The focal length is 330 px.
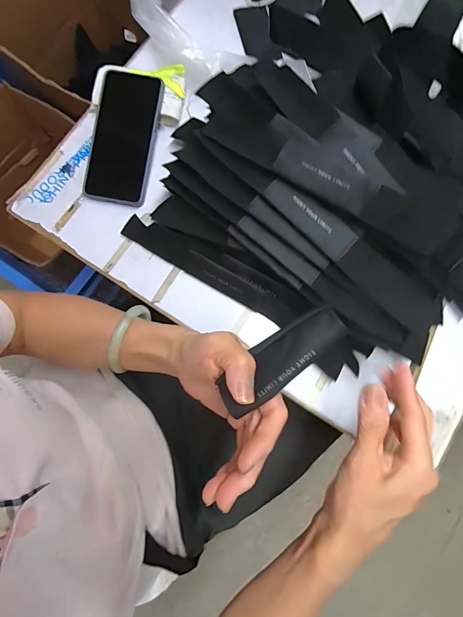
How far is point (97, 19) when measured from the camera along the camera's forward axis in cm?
96.1

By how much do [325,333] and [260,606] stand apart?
229mm

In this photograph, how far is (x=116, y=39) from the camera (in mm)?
1017

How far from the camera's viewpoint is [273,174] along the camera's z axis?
333mm

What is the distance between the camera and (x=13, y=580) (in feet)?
0.653

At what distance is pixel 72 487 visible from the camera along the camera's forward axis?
265 mm

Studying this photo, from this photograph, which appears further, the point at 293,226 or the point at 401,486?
the point at 293,226

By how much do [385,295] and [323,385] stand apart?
0.129 meters

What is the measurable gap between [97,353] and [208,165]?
226 millimetres

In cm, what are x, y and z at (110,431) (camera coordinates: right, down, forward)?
(-13.1, 13.2, 38.3)

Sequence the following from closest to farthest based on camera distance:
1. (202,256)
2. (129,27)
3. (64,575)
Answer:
(64,575) → (202,256) → (129,27)

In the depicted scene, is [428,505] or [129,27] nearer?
[129,27]

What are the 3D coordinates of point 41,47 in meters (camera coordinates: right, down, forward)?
(-0.500, -0.693, 0.848)

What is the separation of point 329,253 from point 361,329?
8.6 centimetres

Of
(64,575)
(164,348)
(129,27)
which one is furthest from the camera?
(129,27)

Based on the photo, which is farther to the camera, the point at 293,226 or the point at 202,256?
the point at 202,256

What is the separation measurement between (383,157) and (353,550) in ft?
1.156

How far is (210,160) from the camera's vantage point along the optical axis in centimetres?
35.1

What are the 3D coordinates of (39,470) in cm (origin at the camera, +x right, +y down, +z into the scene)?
(-13.0, 10.8, 24.2)

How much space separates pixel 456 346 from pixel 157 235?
389mm

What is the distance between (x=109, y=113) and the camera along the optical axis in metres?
0.425

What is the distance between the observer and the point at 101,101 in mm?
424

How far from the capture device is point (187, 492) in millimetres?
423
